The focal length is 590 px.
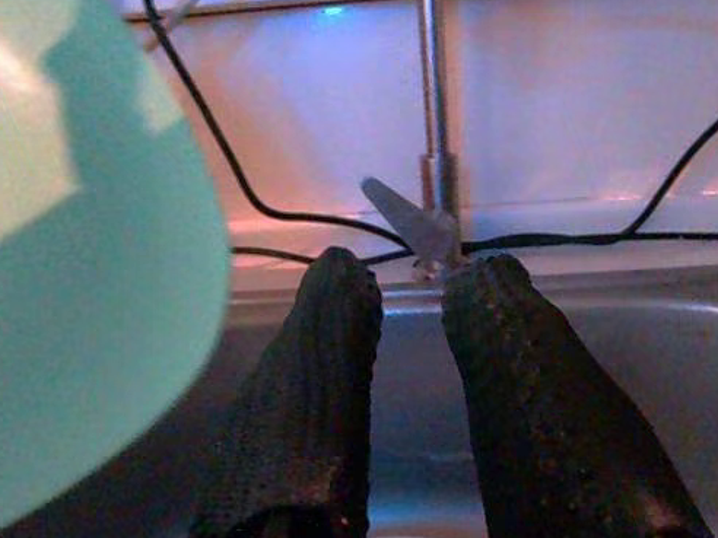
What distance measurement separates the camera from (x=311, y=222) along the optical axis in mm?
419

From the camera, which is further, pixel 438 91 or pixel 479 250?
pixel 479 250

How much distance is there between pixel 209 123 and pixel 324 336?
33.4 cm

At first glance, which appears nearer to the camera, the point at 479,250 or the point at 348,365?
the point at 348,365

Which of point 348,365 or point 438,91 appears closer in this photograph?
point 348,365

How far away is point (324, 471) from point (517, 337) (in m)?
0.03

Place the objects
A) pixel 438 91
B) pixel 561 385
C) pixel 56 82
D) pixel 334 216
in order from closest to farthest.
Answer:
pixel 561 385 < pixel 56 82 < pixel 438 91 < pixel 334 216

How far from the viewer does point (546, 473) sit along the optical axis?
2.49 inches

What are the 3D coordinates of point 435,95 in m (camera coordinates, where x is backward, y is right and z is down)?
(-0.378, 0.050, -0.115)

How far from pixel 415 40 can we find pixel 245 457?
1.309 feet

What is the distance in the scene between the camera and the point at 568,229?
17.80 inches

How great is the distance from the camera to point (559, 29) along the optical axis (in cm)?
40.5

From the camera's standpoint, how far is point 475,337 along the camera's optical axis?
0.284 feet

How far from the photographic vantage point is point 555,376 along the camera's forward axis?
0.07 m

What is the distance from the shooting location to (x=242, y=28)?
42.2cm

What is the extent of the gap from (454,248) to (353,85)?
14.6 centimetres

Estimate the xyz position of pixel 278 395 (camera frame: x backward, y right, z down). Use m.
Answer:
(-0.068, -0.009, 0.014)

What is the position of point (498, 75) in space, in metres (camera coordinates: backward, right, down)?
(-0.422, 0.103, -0.145)

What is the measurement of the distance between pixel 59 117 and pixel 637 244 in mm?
394

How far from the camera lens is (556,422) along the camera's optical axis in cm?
6.5

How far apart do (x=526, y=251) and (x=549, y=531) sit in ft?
1.32

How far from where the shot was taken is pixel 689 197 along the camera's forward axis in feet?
1.44

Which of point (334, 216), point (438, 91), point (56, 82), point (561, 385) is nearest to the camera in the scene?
point (561, 385)
